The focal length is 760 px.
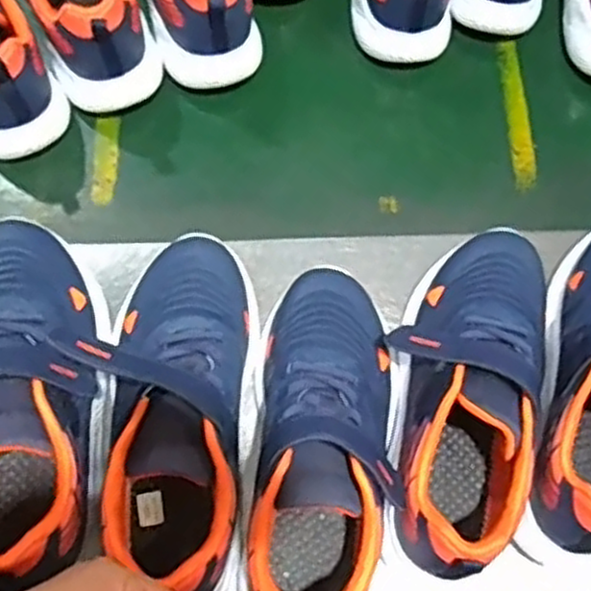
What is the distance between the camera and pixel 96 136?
0.629 m

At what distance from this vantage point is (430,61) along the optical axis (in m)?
0.663

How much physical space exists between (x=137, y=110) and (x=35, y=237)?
0.549ft

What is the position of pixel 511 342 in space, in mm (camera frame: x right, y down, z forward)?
(142, 31, 493)

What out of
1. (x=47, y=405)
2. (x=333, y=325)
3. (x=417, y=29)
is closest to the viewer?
(x=47, y=405)

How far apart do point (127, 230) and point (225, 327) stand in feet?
0.514

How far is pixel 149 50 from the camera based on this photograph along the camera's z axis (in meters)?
0.645

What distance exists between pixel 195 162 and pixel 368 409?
0.879ft

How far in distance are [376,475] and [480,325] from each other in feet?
0.423

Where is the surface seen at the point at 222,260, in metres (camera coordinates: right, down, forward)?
(-0.051, -0.024, 0.529)

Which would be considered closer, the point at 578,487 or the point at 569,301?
the point at 578,487

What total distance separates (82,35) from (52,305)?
0.687ft

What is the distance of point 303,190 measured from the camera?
0.648m

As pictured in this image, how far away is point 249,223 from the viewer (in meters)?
0.630

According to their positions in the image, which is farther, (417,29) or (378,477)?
(417,29)

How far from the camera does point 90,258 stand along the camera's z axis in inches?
21.79

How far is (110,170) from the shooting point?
61.4 centimetres

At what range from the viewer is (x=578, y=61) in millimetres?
671

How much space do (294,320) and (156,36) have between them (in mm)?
300

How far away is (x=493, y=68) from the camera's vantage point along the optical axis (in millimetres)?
678

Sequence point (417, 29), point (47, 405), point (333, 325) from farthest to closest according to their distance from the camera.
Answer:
point (417, 29)
point (333, 325)
point (47, 405)

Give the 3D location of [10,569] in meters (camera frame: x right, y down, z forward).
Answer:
(-0.148, 0.143, 0.401)

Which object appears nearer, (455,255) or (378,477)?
(378,477)
